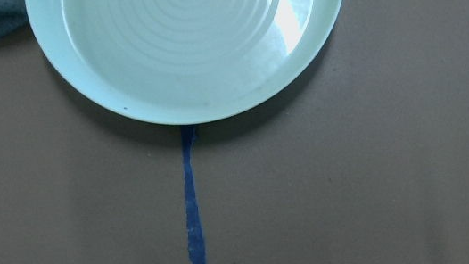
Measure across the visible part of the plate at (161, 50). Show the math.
Physical size ≈ 15.7 cm
Edges: (44, 51), (317, 51)
Size in the image = 317 - 44 = 273 px
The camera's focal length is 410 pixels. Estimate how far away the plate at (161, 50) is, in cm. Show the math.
Depth = focal length · physical size / size in the image = 410 · 15.7 / 273 = 23.6 cm
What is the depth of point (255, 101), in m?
0.236
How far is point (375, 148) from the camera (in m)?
0.241
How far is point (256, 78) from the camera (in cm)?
24.5
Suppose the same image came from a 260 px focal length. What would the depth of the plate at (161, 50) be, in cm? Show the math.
Depth = focal length · physical size / size in the image = 260 · 15.7 / 273 = 15.0 cm
